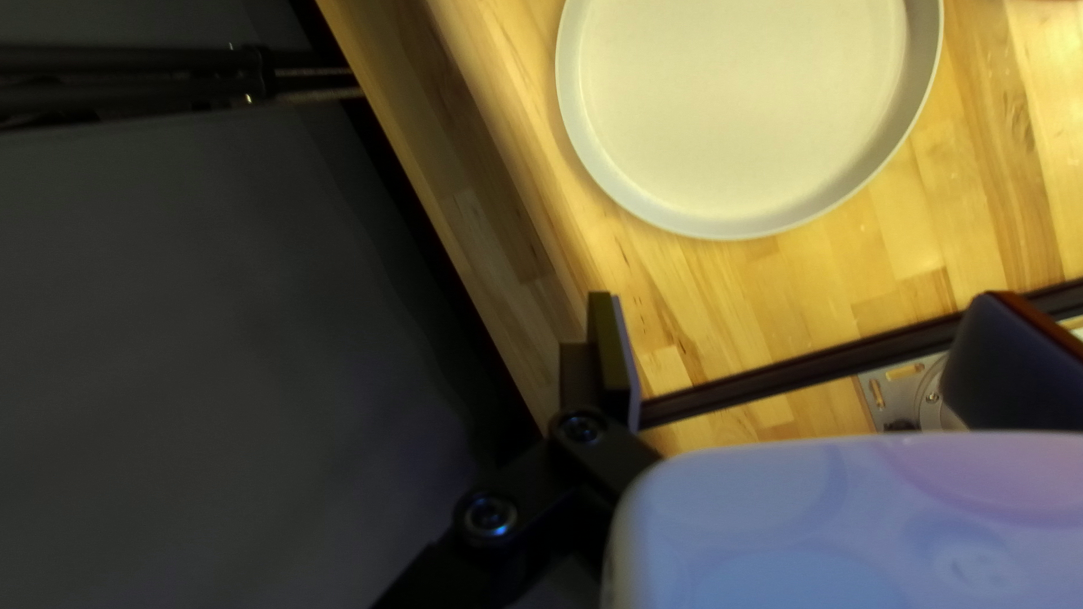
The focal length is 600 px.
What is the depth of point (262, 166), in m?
0.515
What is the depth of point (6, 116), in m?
0.339
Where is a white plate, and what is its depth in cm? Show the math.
Pixel: (742, 102)
Edge pixels: (563, 119), (915, 119)
Span in pixels = 915 - 563 = 352 px
Physical span ≈ 24.2 cm
Depth = focal length · physical span / span in pixels = 600 · 24.2 / 352 = 41.2 cm
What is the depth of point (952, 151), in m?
0.421
